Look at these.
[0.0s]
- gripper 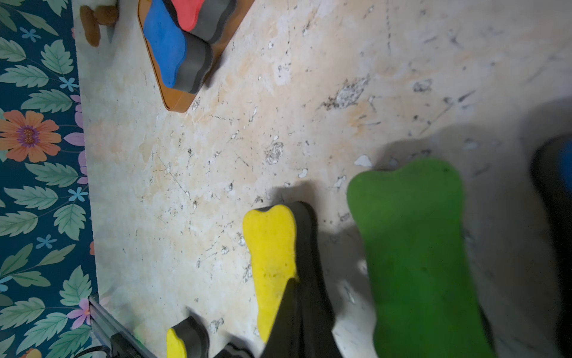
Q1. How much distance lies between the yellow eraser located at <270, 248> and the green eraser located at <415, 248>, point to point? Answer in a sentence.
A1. It's about 61 millimetres.

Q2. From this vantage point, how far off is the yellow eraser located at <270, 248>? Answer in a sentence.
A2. It's 97 millimetres away.

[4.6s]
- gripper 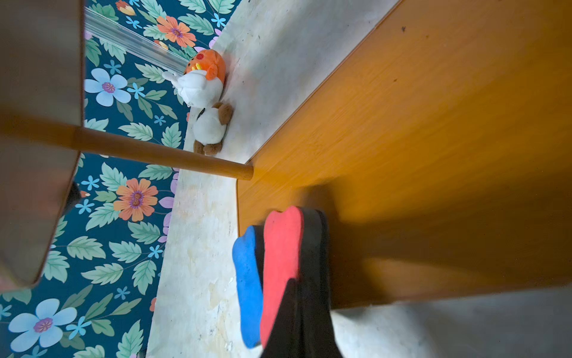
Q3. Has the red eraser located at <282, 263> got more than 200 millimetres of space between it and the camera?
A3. No.

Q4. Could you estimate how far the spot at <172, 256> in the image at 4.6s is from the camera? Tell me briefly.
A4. Somewhere near 424 millimetres.

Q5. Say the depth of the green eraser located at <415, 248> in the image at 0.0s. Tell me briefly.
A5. Around 62 millimetres.

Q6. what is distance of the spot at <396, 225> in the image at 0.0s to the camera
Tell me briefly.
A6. Estimated at 65 millimetres.

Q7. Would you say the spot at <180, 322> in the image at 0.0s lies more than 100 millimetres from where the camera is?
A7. Yes.

